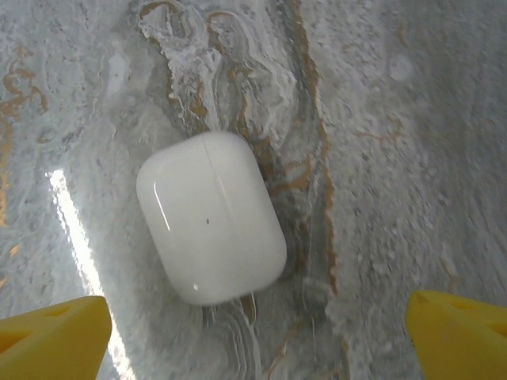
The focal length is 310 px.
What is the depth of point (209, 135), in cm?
10.8
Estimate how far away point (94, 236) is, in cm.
12.4
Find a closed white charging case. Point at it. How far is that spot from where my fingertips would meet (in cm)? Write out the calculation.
Where the fingertips would meet: pixel (258, 307), depth ≈ 9.3 cm
Closed white charging case: pixel (211, 216), depth ≈ 10.5 cm
Ahead = object depth − fingertip depth = 10.5 − 9.3 = 1.2 cm
Right of the fingertips ≈ -1.6 cm
Down from the fingertips ≈ -2.7 cm
Straight-line distance = √(ahead² + right² + down²) = √(1.2² + (-1.6)² + (-2.7)²) = 3.4 cm
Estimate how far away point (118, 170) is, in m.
0.124
